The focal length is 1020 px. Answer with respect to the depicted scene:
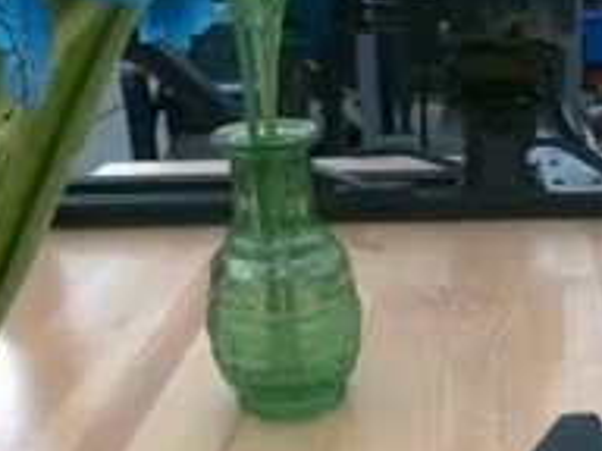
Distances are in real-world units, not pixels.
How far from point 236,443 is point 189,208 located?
0.338m

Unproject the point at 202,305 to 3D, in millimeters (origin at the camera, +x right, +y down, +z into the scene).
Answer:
(-56, 49, 633)

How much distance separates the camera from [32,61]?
0.340 feet

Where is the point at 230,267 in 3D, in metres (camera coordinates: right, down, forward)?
(-0.029, 0.020, 0.475)

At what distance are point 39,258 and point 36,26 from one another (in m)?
0.653

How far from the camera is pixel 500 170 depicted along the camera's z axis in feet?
2.436

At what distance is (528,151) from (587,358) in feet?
0.881

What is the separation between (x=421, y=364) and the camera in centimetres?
52.4

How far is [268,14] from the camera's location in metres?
0.422

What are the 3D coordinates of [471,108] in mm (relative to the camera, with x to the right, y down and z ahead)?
(125, -85, 730)

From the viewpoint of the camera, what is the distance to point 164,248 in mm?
733

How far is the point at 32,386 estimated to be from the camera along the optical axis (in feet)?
1.797

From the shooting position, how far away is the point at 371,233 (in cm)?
73.3

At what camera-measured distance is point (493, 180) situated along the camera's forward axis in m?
0.746

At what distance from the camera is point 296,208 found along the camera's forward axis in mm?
468
